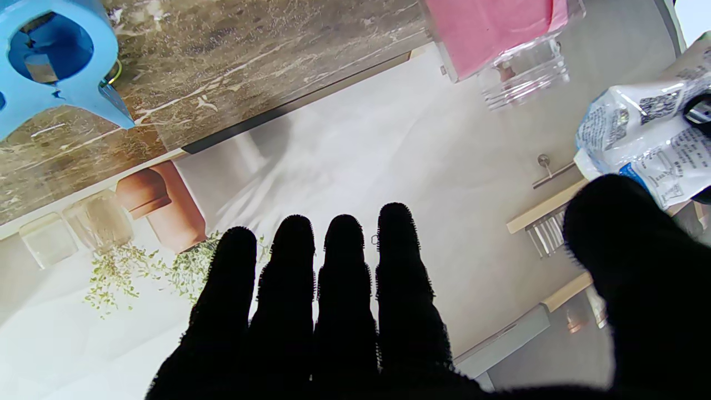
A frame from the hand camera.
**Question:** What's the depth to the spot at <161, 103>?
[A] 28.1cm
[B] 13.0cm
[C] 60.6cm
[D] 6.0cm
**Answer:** A

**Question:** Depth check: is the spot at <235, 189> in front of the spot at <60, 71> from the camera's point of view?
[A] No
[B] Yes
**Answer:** A

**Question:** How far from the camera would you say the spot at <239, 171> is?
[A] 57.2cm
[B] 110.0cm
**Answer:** A

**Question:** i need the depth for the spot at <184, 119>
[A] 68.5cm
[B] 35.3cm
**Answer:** B

